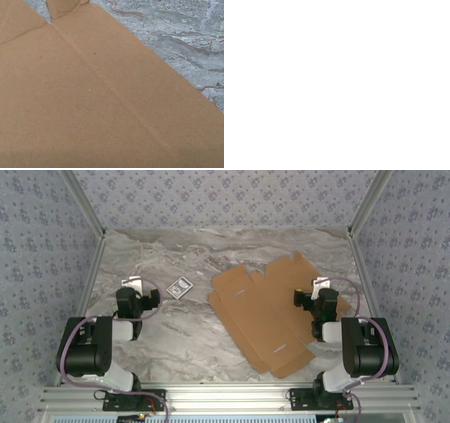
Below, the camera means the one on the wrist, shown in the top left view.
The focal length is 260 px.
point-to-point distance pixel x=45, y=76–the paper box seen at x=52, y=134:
5.2cm
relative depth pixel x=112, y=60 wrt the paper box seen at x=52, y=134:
4.9cm
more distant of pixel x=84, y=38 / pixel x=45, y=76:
pixel x=84, y=38
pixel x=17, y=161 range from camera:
14.8cm
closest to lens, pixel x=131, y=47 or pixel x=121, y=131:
pixel x=121, y=131
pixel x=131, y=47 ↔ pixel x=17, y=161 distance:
13.1cm
